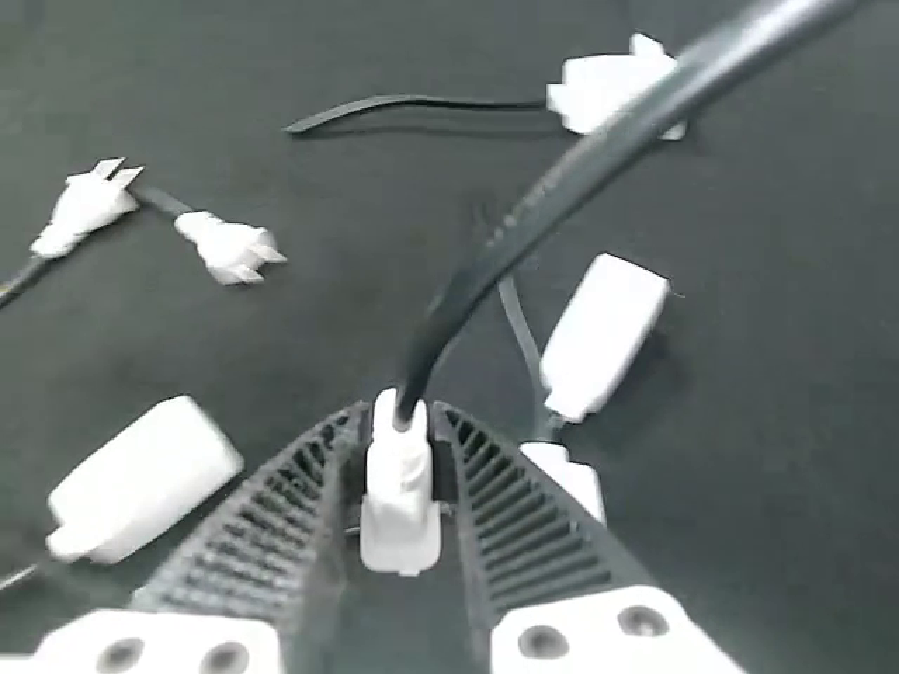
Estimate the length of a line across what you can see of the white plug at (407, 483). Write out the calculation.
Physical size ≈ 1.2 cm
Endpoints: (365, 483), (431, 483)
Size in pixels = 431 - 365 = 66 px
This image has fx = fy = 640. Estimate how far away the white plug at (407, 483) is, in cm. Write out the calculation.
Distance = focal length * physical size / size in pixels = 640 * 1.2 / 66 = 11.6 cm
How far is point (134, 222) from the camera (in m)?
0.28
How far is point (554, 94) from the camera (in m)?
0.30
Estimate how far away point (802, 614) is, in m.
0.18
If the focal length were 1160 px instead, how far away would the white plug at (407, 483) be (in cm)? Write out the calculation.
Distance = focal length * physical size / size in pixels = 1160 * 1.2 / 66 = 21.1 cm
